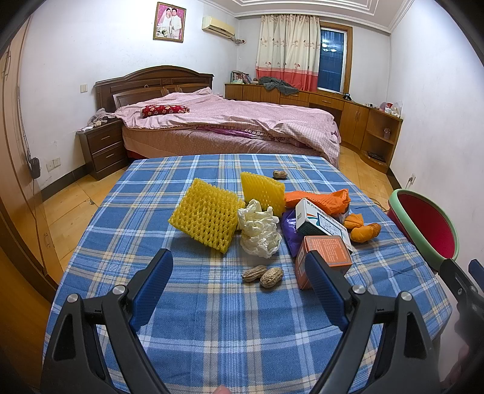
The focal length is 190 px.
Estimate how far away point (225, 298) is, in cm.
17.3
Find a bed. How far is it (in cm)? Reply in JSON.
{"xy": [229, 127], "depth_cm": 106.8}
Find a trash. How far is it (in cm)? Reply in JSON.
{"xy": [263, 224], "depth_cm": 21.9}
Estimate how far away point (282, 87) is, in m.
2.772
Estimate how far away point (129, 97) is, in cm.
162.1
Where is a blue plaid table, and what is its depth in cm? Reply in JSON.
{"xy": [211, 318], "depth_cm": 15.3}
